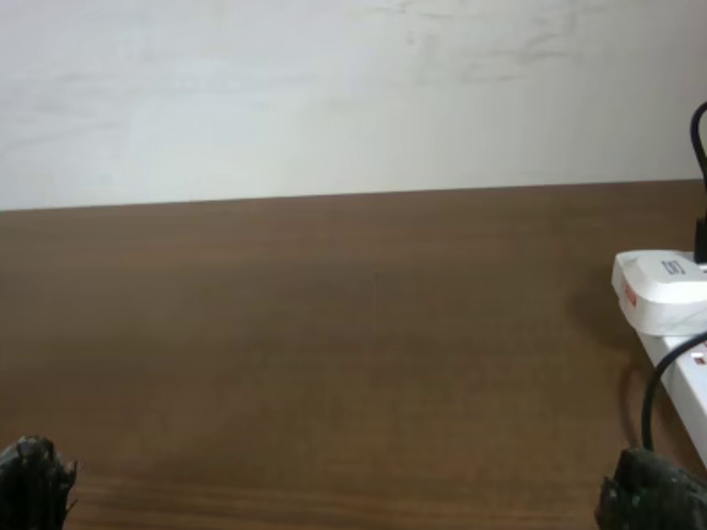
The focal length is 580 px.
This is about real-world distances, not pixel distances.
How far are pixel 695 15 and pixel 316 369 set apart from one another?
1.513 feet

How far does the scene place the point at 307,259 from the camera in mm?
507

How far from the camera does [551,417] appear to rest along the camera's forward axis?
325 mm

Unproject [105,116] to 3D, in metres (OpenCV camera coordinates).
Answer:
(-0.264, -0.158, 0.602)

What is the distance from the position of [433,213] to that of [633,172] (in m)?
0.214

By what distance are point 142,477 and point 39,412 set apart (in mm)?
102

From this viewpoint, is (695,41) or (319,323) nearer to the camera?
(319,323)

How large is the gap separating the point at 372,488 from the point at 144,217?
1.435 ft

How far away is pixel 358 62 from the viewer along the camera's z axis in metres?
0.557

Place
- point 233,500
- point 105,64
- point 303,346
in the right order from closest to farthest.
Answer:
point 233,500 < point 303,346 < point 105,64

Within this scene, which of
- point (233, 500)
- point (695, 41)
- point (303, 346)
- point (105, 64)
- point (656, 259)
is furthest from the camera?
point (105, 64)

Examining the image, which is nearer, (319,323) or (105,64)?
(319,323)

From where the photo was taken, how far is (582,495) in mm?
280

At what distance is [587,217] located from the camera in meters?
0.536

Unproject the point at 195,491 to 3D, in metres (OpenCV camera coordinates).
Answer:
(-0.083, 0.119, 0.299)

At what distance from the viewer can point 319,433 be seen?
32.8 centimetres

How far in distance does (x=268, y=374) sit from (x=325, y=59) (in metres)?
0.329

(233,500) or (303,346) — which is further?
(303,346)

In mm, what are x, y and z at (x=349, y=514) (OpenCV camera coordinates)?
(-2, 122, 280)

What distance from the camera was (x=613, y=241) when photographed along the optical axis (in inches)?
19.27

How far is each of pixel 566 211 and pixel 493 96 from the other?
13.2 centimetres

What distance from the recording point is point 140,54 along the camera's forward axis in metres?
0.568

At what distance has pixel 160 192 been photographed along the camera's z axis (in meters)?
0.640
